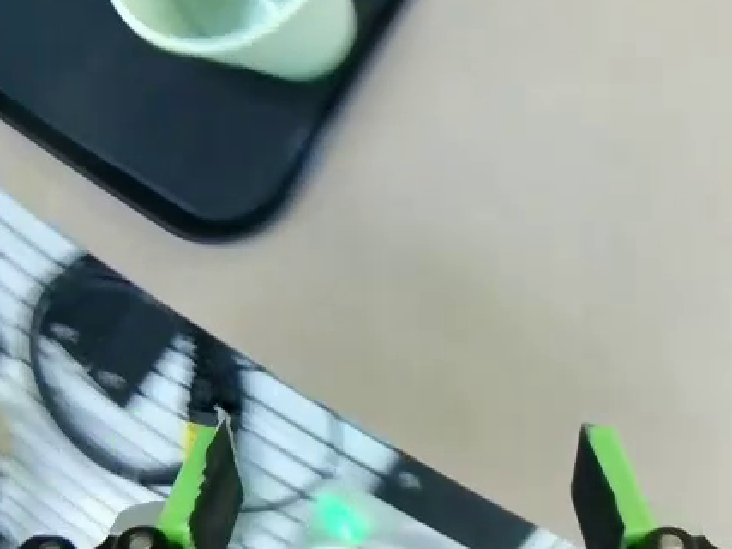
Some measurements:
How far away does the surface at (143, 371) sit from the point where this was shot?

Around 54.8 cm.

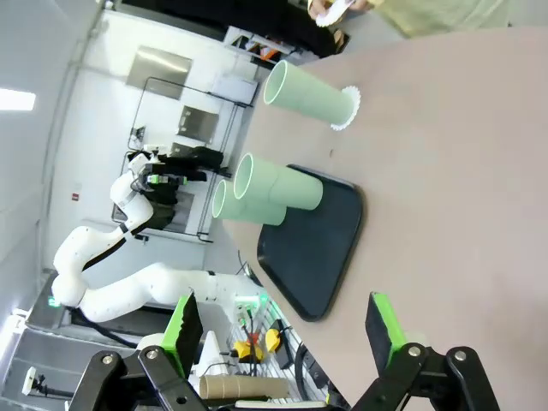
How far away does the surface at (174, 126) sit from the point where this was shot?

Around 397.0 cm.

